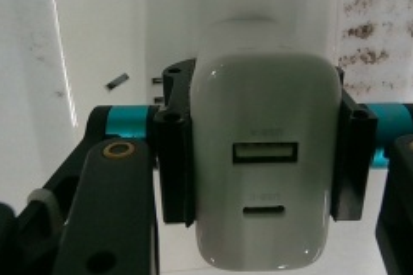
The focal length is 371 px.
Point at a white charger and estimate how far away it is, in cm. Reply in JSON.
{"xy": [258, 168], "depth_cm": 8.2}
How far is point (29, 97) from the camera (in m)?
0.14
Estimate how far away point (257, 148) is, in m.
0.08
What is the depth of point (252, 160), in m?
0.08
